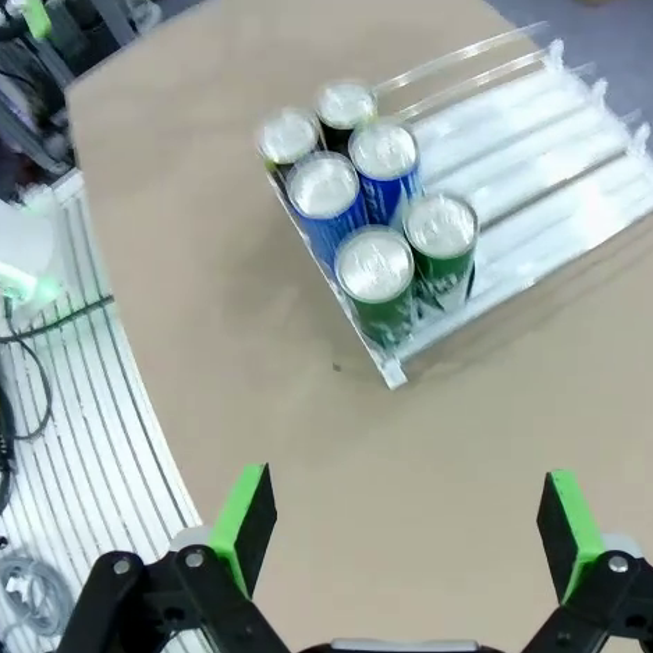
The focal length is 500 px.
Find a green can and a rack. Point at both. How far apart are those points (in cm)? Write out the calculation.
Green can: at (373, 263), depth ≈ 33.0 cm
Rack: at (556, 173), depth ≈ 49.2 cm
Offset across the image ≈ 22.1 cm
Depth offset = 49.2 - 33.0 = 16.2 cm
Total distance = sqrt(offset across the image^2 + depth offset^2) = sqrt(22.1^2 + 16.2^2) = 27.4 cm
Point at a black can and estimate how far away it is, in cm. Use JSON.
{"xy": [345, 103], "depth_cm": 38.9}
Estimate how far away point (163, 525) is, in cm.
56.2
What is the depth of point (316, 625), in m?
0.40
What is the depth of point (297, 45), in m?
0.57
